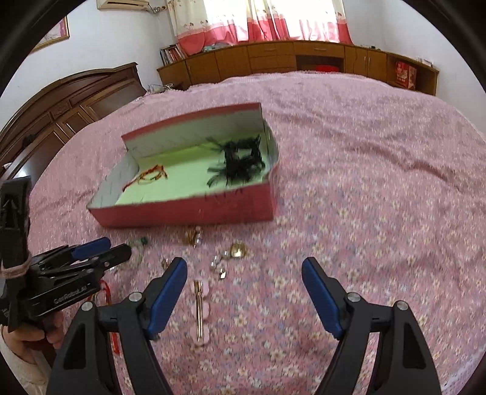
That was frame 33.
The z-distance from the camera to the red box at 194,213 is 192 millimetres.
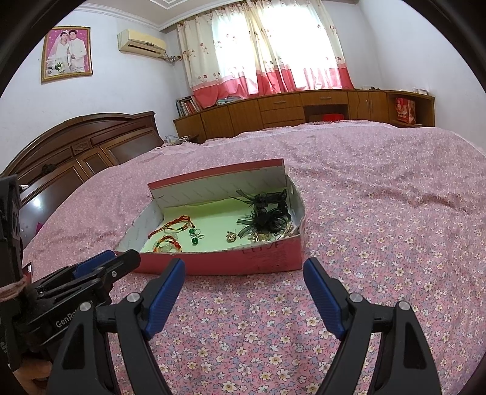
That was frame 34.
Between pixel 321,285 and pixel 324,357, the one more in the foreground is pixel 321,285.
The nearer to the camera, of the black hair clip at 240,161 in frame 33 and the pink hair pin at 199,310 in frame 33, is the pink hair pin.
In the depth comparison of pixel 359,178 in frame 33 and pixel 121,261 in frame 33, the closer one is pixel 121,261 in frame 33.
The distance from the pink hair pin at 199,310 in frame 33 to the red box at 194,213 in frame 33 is 98 millimetres.
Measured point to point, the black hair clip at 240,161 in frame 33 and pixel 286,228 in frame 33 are 111 millimetres apart.
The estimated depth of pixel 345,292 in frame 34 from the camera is 73 millimetres.
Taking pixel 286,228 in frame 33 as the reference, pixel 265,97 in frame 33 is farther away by 231 millimetres.
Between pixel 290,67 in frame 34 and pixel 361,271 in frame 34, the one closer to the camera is pixel 361,271 in frame 34.
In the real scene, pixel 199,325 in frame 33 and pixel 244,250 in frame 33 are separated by 85 millimetres, point to point.
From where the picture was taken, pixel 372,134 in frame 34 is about 435 millimetres away.
